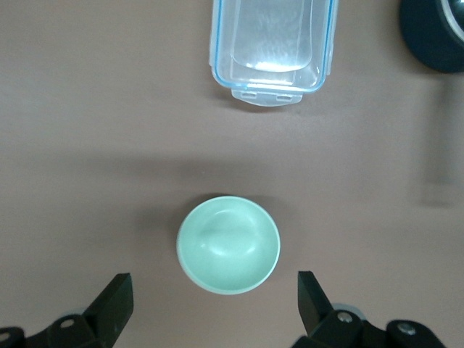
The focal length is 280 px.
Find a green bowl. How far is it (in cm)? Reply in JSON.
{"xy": [228, 237], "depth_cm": 40.7}
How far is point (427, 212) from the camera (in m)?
0.406
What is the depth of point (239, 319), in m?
0.436
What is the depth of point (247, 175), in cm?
40.8
